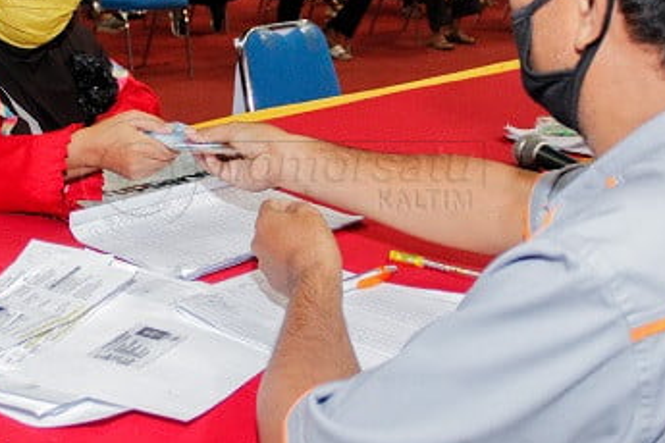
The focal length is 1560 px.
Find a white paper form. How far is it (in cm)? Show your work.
Position in the image: (184, 228)
Edge pixels: (76, 232), (357, 216)
Size in pixels = √((357 − 76)² + (232 − 216)²) = 281 px
Physical size ≈ 31.2 cm
Depth = focal length × physical size / size in pixels = 1560 × 31.2 / 281 = 173.2 cm
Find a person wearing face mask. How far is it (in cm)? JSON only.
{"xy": [18, 72], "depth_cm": 200.1}
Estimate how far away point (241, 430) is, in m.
1.307
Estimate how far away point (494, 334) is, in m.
1.043
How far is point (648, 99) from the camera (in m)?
1.159
